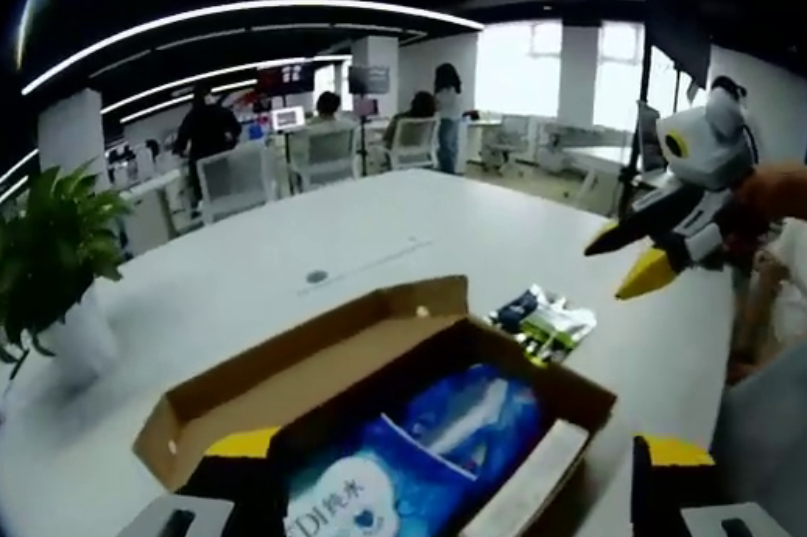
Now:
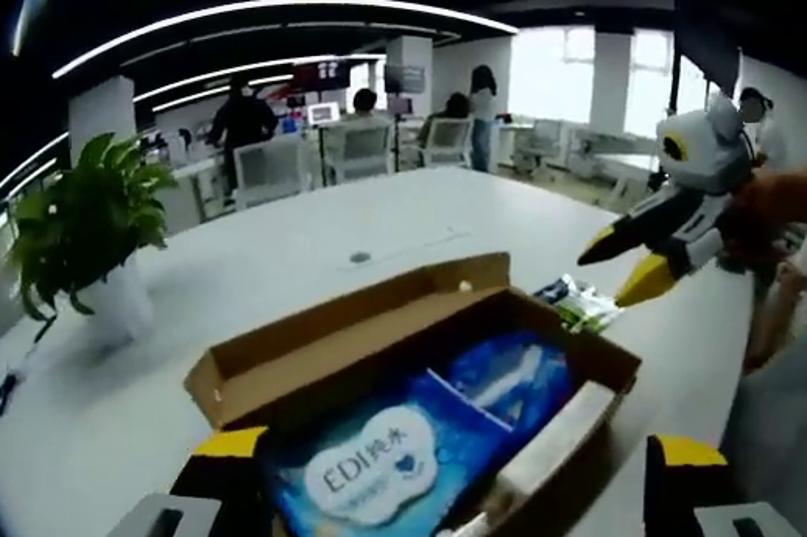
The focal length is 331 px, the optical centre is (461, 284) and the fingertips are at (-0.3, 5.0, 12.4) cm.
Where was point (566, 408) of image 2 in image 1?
[535, 452]
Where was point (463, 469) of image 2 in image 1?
[425, 523]
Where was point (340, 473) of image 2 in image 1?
[299, 530]
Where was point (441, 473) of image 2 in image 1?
[403, 528]
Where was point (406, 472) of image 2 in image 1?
[366, 527]
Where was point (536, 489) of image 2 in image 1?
out of view
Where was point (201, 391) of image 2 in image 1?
[154, 448]
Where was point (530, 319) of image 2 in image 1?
[491, 351]
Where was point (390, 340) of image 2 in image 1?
[344, 384]
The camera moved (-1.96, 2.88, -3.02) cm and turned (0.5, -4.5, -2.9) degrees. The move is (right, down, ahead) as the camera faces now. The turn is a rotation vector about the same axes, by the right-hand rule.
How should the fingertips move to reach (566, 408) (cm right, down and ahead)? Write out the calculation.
In image 1: (535, 452)
Lens distortion: too large to triangulate
Depth: about 23.0 cm
Right of the camera: about 8.0 cm
Down from the camera: about 9.4 cm
Offset = (right, down, depth) - fingertips = (8.0, 9.4, 23.0) - (-0.3, 5.0, 12.4) = (8.3, 4.4, 10.6) cm
Between the fingers? no
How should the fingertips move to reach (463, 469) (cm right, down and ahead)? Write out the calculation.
In image 1: (425, 523)
Lens distortion: too large to triangulate
Depth: about 21.2 cm
Right of the camera: about 0.2 cm
Down from the camera: about 13.3 cm
Offset = (right, down, depth) - fingertips = (0.2, 13.3, 21.2) - (-0.3, 5.0, 12.4) = (0.5, 8.3, 8.8) cm
Between the fingers? no
